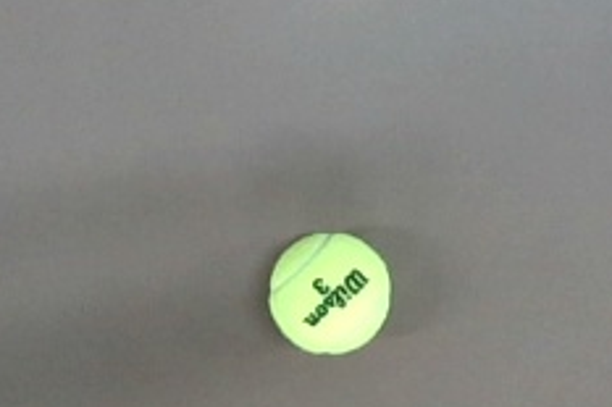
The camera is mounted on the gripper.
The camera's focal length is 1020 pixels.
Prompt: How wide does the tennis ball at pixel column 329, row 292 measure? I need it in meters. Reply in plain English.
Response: The span of the tennis ball at pixel column 329, row 292 from edge to edge is 0.065 m.

